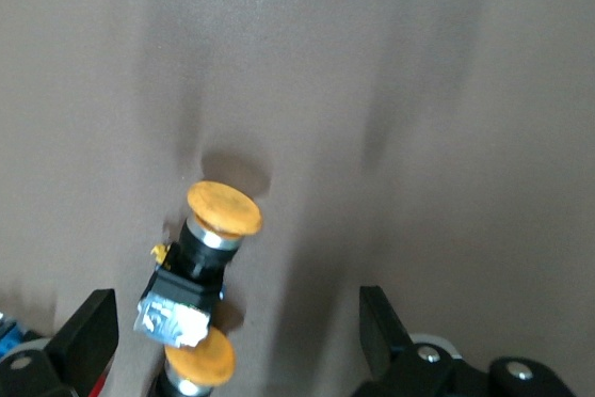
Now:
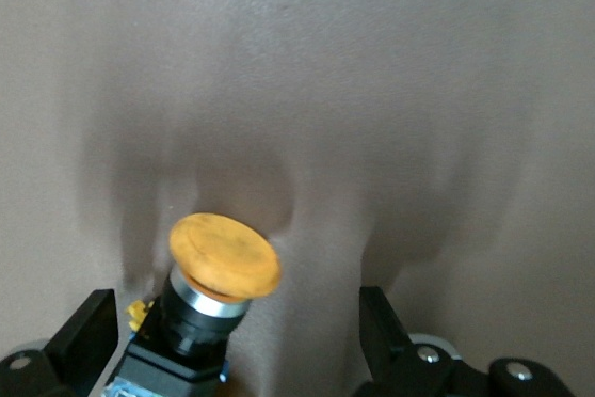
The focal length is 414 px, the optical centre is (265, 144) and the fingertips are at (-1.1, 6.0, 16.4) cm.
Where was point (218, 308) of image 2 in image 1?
[220, 243]
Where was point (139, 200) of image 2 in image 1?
[160, 172]
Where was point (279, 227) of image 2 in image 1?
[261, 192]
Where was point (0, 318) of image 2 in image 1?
[53, 263]
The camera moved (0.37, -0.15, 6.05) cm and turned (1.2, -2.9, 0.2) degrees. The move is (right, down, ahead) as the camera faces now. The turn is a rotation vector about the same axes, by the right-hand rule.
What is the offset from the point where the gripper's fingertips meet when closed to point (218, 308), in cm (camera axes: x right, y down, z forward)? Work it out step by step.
Same point in image 1: (220, 243)
Lens distortion: small
With the camera's turn undone = (220, 243) rotated by (-1.2, 2.9, -0.2) degrees = (241, 252)
Disparity in y = 252 - 308 = -56 px
Pixels from centre = 252 - 144 = 108 px
Depth = (focal length · move down - pixels from centre · move ahead) / disparity = (414 · (-0.15) - 108 · 6.05) / (-56) = (-62.1 - 653.4) / (-56) = -715.5 / (-56) = 12.8 cm
Right of the camera = (x - centre x) · depth / focal length = (218 - 265) · 12.8 / 414 = -1.5 cm
Down from the camera = (y - centre y) · depth / focal length = (308 - 144) · 12.8 / 414 = 5.1 cm
From the fingertips = (right, down, depth) - fingertips = (-1.5, 5.1, 12.8) - (-1.1, 6.0, 16.4) = (-0.4, -0.9, -3.6) cm
Between the fingers? maybe
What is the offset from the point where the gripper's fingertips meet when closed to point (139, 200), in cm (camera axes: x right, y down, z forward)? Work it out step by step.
Same point in image 1: (160, 172)
Lens distortion: small
With the camera's turn undone = (160, 172) rotated by (-1.2, 2.9, -0.2) degrees = (182, 181)
Disparity in x = 182 - 139 = 43 px
Pixels from centre = 182 - 265 = -83 px
Depth = (focal length · move right - pixels from centre · move ahead) / disparity = (414 · 0.37 - (-83) · 6.05) / 43 = (153.18 - (-502.15)) / 43 = 655.33 / 43 = 15.2 cm
Right of the camera = (x - centre x) · depth / focal length = (139 - 265) · 15.2 / 414 = -4.6 cm
Down from the camera = (y - centre y) · depth / focal length = (200 - 144) · 15.2 / 414 = 2.1 cm
From the fingertips = (right, down, depth) - fingertips = (-4.6, 2.1, 15.2) - (-1.1, 6.0, 16.4) = (-3.5, -3.9, -1.2) cm
Between the fingers? no
